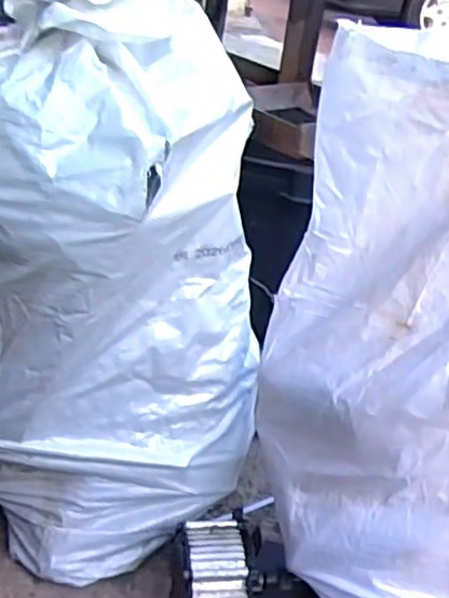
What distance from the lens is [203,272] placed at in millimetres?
709

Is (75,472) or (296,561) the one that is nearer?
(296,561)

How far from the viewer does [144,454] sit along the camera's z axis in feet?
2.48

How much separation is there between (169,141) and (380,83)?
17.0 cm

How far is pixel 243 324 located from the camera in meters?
0.78

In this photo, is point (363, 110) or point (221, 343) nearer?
point (363, 110)

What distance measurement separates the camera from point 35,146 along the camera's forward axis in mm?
565

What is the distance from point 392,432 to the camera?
56.6 cm

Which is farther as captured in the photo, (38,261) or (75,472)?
(75,472)

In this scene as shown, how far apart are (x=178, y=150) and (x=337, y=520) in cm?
36.6

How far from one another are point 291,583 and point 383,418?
282mm

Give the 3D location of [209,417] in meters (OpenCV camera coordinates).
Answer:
(-0.017, 0.135, 0.776)

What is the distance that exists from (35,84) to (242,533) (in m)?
0.48

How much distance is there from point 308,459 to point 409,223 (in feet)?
0.79

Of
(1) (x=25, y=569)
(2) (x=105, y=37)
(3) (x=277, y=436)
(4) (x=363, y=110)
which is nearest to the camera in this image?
(4) (x=363, y=110)

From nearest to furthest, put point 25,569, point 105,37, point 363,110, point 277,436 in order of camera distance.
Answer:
point 363,110 → point 105,37 → point 277,436 → point 25,569

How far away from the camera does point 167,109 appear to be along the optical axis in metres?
0.59

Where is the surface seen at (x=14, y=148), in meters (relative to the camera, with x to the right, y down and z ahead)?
(-0.168, -0.119, 0.567)

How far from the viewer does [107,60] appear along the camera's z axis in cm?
62.6

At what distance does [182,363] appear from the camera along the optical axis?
0.73m

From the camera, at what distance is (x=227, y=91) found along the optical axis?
0.67 m

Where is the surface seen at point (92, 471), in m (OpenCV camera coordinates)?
(-0.147, 0.191, 0.752)

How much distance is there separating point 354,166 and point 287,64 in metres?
0.59
